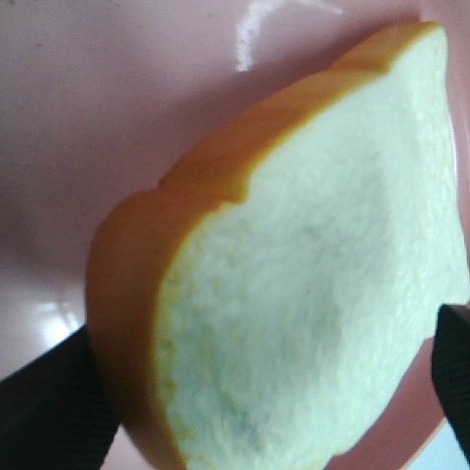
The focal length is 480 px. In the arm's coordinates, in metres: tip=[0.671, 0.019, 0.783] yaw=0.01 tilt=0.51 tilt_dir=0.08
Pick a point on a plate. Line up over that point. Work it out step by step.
Plate: at (93, 93)
Where the gripper would land: (281, 340)
Gap right in the picture ≈ -0.030 m
Gap up in the picture ≈ 0.056 m
Picture right, in the arm's axes = (cos(yaw), sin(yaw)) = (cos(0.01), sin(0.01)) = (1.000, 0.010)
Picture up, in the arm's axes = (-sin(yaw), cos(yaw)) = (-0.010, 1.000)
Move = gap right * picture right + gap up * picture up = -0.030 * (1.000, 0.010) + 0.056 * (-0.010, 1.000) = (-0.031, 0.056) m
Target = tip + move = (0.671, 0.019) + (-0.031, 0.056) = (0.640, 0.075) m
Distance to move = sqrt((-0.031)^2 + 0.056^2) = 0.064 m
Lined up to begin with (within 0.02 m)? 0.064 >= 0.02, so no
